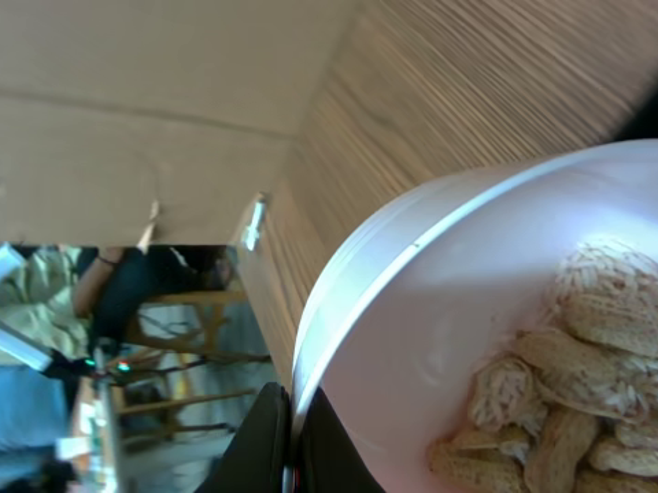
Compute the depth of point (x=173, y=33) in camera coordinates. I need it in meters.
0.292 m

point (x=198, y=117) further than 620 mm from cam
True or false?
false

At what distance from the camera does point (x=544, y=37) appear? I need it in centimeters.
22.9 cm

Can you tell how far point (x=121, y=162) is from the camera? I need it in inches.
13.5 in

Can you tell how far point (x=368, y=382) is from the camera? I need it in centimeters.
12.3 cm

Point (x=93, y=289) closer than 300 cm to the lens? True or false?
true

